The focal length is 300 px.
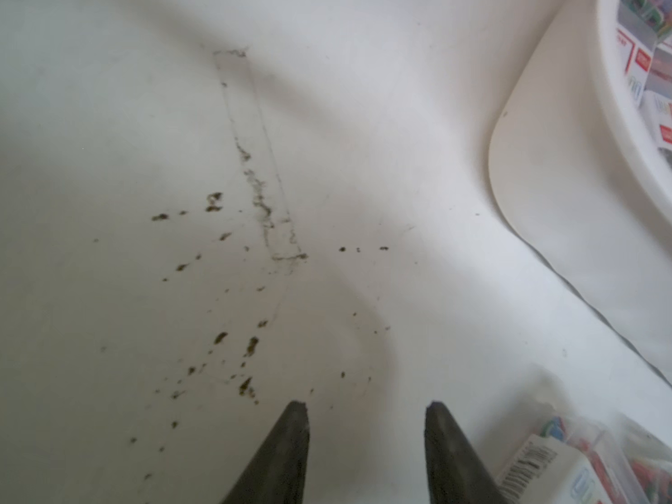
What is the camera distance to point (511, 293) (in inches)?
5.26

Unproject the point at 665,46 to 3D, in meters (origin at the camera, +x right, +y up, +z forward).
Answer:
(0.203, 0.119, 0.164)

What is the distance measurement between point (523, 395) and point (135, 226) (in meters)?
0.162

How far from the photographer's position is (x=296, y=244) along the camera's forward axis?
0.386ft

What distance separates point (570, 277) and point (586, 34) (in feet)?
0.301

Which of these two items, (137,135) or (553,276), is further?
(553,276)

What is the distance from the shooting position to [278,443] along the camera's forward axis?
78mm

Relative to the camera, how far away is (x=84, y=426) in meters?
0.095

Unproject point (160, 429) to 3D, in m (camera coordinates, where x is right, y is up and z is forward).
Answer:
(-0.052, -0.050, 0.098)

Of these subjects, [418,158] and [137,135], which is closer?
[137,135]

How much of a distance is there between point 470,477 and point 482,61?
0.182 meters

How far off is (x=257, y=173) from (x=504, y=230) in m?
0.115

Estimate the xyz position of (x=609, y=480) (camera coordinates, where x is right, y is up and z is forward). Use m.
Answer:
(0.100, -0.078, 0.101)

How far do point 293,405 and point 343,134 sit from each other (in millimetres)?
99

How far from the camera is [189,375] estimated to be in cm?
10.2

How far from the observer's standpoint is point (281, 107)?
127 millimetres

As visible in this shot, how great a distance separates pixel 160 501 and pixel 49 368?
4.8 centimetres

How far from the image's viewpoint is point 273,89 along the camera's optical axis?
0.419ft

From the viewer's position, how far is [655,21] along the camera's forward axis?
150mm

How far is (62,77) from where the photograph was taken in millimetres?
112

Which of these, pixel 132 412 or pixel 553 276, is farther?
pixel 553 276
